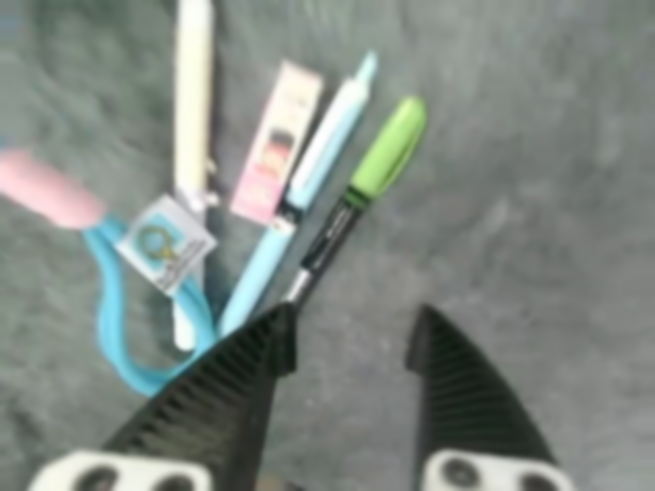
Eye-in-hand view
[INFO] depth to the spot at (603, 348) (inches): 8.4
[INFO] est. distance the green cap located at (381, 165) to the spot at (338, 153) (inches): 0.7
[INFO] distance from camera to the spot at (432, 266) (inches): 7.9
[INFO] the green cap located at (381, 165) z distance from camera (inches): 7.1
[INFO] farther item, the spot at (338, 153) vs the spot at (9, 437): spot at (9, 437)
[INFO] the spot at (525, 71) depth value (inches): 7.3
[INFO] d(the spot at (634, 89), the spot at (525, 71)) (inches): 1.8
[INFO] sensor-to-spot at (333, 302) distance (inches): 7.9
